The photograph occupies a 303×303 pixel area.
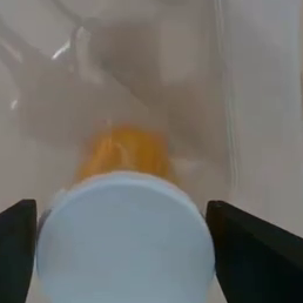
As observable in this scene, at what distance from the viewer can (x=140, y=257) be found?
0.097 m

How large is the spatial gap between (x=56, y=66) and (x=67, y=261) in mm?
89

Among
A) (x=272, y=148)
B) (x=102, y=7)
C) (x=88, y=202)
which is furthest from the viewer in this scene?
(x=272, y=148)

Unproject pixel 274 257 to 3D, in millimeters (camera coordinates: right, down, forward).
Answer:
(24, 21, 79)

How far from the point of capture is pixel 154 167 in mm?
154

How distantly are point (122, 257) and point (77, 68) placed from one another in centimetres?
8.8

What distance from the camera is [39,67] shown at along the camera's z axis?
154 millimetres

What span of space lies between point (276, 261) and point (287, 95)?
0.105 metres

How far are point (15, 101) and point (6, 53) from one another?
0.068 feet

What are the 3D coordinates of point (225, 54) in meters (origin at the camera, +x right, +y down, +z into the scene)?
(0.029, -0.039, 0.158)

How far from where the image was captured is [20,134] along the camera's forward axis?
0.161 metres

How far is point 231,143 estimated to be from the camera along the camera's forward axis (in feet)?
0.550

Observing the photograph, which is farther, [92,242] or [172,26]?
[172,26]

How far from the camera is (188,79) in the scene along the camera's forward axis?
0.520 ft

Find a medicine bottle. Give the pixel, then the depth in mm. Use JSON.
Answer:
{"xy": [122, 246], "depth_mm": 96}

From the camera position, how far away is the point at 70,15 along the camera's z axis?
14.9 cm

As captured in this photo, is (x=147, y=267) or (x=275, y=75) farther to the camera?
(x=275, y=75)

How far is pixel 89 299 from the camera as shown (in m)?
0.098
